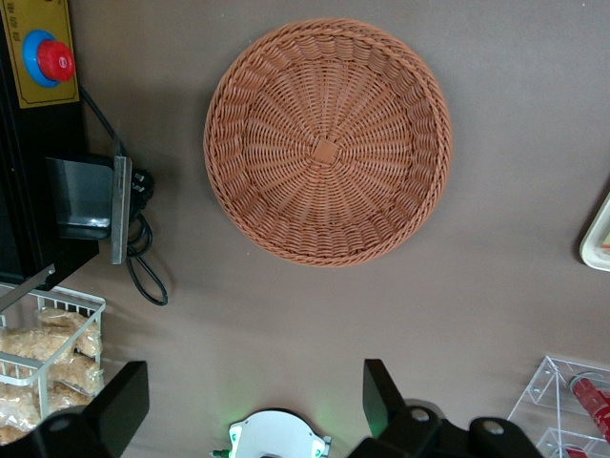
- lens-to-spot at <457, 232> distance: 20.5 inches
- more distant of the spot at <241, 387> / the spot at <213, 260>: the spot at <241, 387>
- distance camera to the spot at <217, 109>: 16.7 inches
